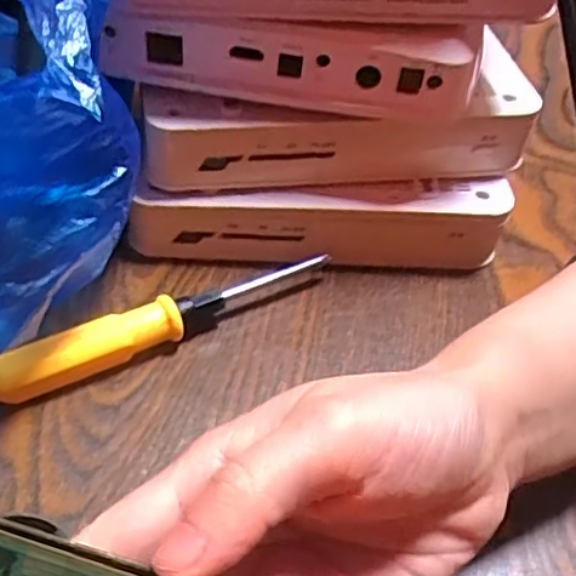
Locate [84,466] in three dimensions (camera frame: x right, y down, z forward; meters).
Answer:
(-0.078, 0.068, 0.260)

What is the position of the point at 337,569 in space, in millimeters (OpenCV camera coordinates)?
(13, 74, 183)

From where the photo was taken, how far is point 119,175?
251mm

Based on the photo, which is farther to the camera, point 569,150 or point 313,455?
point 569,150

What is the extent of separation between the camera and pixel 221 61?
305 millimetres

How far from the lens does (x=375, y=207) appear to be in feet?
1.073

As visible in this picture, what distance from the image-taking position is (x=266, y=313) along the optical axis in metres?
0.324

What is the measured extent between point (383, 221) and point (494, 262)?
0.063 metres

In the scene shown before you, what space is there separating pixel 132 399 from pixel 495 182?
0.634 feet

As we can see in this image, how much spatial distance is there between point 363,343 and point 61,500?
144 millimetres

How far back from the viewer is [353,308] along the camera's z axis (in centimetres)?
32.9

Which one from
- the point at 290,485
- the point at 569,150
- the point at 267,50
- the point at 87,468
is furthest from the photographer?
the point at 569,150

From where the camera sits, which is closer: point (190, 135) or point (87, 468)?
point (87, 468)

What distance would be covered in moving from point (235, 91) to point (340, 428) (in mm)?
188

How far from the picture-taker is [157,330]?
11.47 inches

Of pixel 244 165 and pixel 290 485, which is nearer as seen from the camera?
pixel 290 485

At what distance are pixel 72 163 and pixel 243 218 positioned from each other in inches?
4.17

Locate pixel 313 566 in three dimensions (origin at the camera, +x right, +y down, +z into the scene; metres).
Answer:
(0.007, 0.073, 0.181)

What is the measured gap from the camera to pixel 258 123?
1.004 ft

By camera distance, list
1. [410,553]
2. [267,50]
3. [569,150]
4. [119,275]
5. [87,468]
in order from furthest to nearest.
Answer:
[569,150], [119,275], [267,50], [87,468], [410,553]

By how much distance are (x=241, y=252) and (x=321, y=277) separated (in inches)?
1.56

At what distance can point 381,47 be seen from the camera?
29.1 cm

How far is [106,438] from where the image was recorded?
0.885ft
